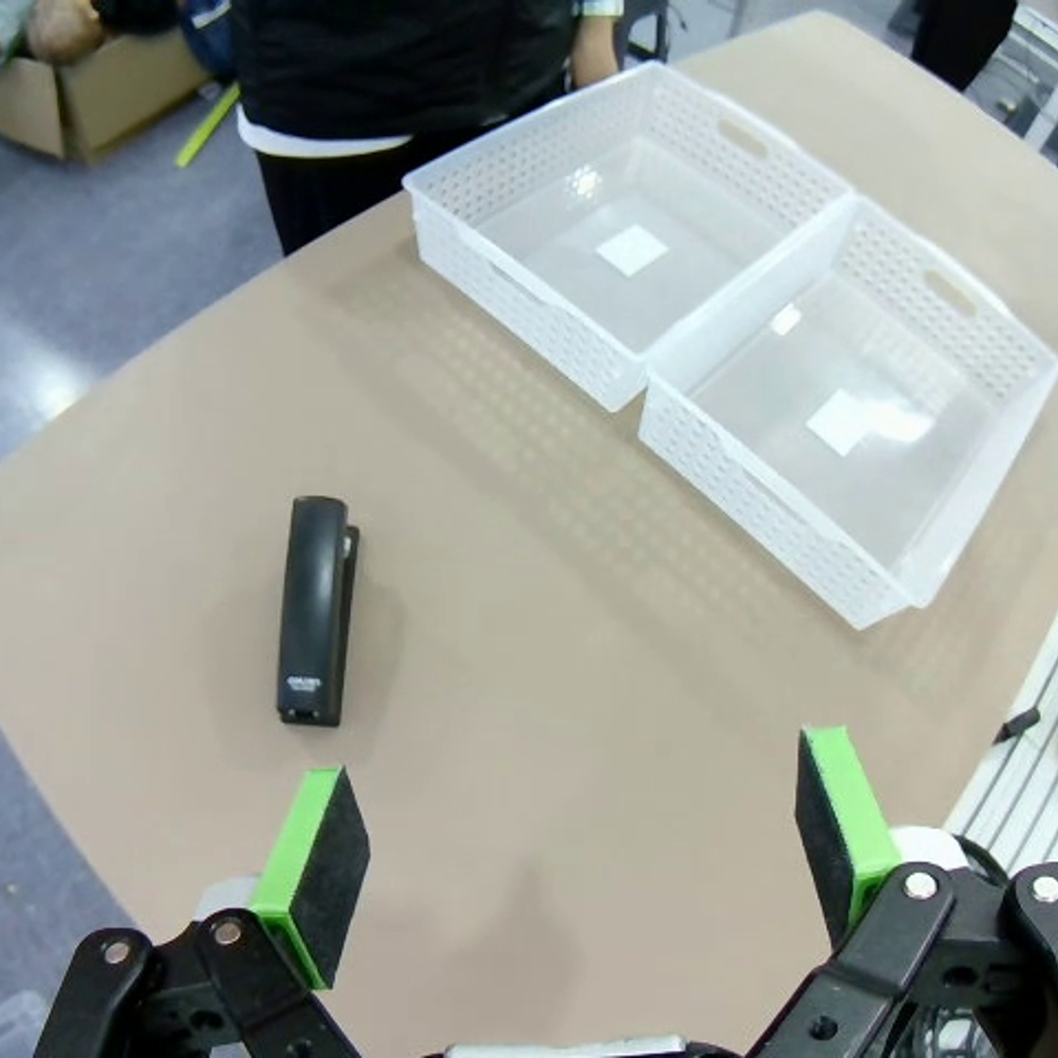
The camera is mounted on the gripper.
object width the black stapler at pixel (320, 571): 0.035 m
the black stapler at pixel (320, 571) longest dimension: 0.118 m
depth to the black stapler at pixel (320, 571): 0.401 m
